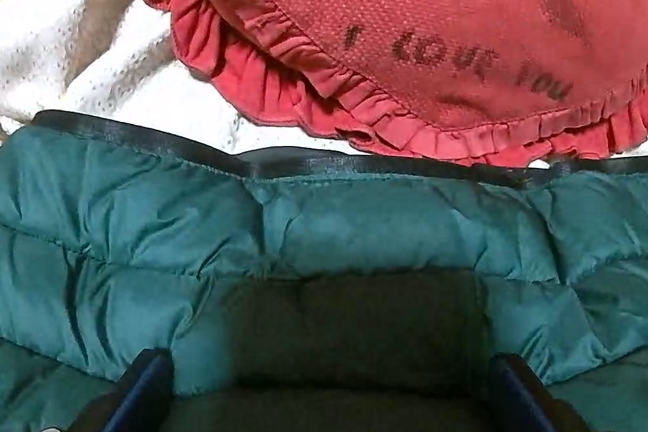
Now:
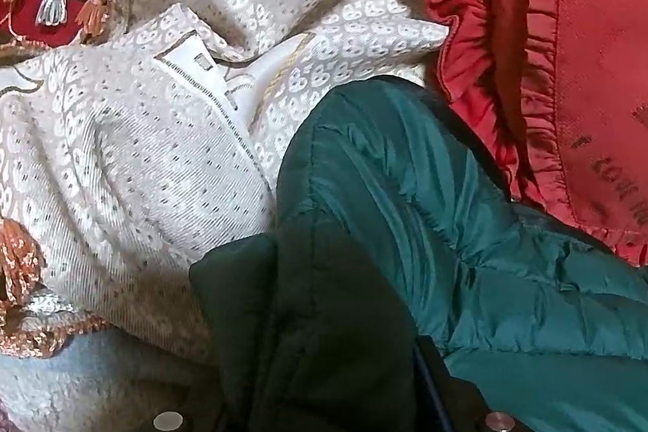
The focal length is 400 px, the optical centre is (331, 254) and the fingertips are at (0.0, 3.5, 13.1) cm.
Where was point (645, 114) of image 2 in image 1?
out of view
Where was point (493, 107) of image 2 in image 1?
[255, 55]
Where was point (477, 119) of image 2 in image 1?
[239, 77]
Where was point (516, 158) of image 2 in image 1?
[302, 94]
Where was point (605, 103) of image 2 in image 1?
out of view
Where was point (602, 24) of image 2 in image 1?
out of view
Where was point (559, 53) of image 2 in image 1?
out of view
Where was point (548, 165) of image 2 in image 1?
[341, 82]
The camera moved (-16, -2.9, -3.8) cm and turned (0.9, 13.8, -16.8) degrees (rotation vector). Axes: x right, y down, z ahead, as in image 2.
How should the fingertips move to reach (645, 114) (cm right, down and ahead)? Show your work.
Match in image 1: out of view, so can't triangulate
Depth ≈ 18.7 cm
Right of the camera ≈ 20.2 cm
Down from the camera ≈ -9.0 cm
Offset = (right, down, depth) − fingertips = (20.2, -9.0, 18.7) − (0.0, 3.5, 13.1) = (20.2, -12.5, 5.6) cm
Between the fingers? no
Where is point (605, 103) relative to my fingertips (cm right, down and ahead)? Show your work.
Match in image 1: out of view, so can't triangulate
Depth ≈ 18.8 cm
Right of the camera ≈ 16.6 cm
Down from the camera ≈ -9.2 cm
Offset = (right, down, depth) − fingertips = (16.6, -9.2, 18.8) − (0.0, 3.5, 13.1) = (16.6, -12.7, 5.7) cm
Between the fingers? no
